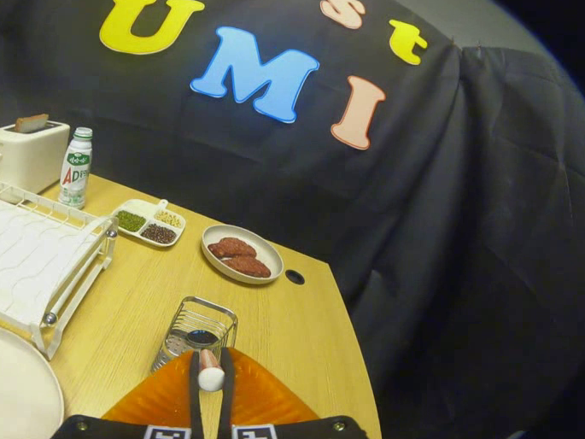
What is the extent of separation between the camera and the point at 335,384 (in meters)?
0.389

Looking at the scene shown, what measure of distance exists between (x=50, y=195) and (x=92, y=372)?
0.476 metres

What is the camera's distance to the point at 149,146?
0.758 m

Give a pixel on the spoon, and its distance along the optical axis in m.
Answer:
[210,377], 0.103 m

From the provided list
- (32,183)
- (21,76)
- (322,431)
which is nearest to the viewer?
(322,431)

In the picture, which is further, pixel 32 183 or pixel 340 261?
pixel 340 261

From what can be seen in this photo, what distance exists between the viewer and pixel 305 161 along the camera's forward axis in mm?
912

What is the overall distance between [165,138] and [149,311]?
2.085 ft

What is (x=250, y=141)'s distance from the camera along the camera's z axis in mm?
840

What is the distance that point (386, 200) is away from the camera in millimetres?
1024

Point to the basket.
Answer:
(197, 332)

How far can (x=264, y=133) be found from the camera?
845 mm

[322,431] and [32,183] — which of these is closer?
[322,431]

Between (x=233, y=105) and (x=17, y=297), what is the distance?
795mm

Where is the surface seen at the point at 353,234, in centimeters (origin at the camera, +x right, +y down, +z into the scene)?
(23.8, 6.0, 105.6)

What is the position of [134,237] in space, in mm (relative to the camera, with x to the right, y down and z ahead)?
(-310, 38, 490)

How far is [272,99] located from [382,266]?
0.774 metres

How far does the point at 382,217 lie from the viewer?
3.427ft

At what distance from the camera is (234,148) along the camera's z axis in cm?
83.5
